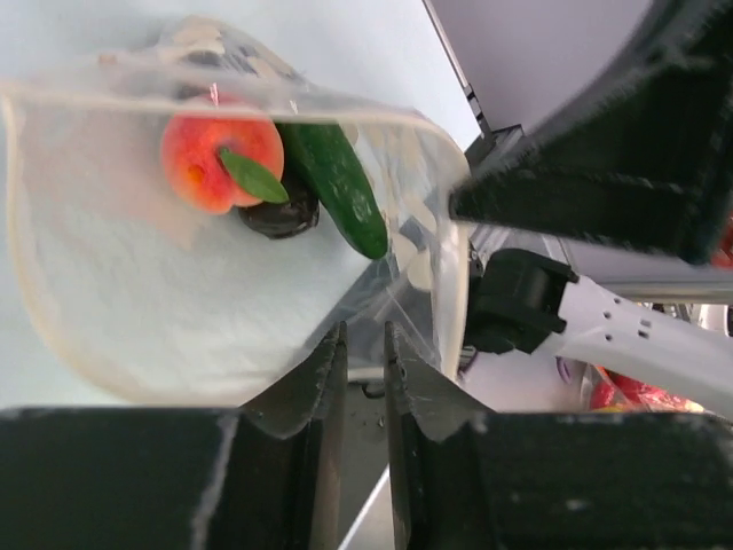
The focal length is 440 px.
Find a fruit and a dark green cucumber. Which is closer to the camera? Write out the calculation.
Fruit: pixel (195, 140), depth ≈ 26.1 cm
Dark green cucumber: pixel (318, 151), depth ≈ 29.7 cm
Depths: 26.1 < 29.7
Closer to the camera: fruit
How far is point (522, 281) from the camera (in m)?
0.366
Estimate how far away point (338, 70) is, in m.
0.413
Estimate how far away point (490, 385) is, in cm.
56.8
